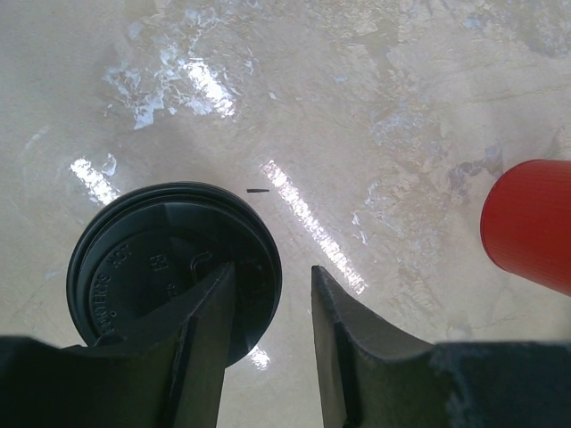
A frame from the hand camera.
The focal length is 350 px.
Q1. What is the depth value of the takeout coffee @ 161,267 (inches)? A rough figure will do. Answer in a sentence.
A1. Relative to the camera, the takeout coffee @ 161,267 sits at a depth of 6 in.

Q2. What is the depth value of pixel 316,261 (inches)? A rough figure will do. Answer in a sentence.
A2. Relative to the camera, pixel 316,261 sits at a depth of 11 in.

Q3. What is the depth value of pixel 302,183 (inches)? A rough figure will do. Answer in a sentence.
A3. Relative to the camera, pixel 302,183 sits at a depth of 11 in.

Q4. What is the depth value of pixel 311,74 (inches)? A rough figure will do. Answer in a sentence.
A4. Relative to the camera, pixel 311,74 sits at a depth of 10 in.

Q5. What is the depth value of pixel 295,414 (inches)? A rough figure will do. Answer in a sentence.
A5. Relative to the camera, pixel 295,414 sits at a depth of 12 in.

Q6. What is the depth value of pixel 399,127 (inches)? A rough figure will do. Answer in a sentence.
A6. Relative to the camera, pixel 399,127 sits at a depth of 11 in.

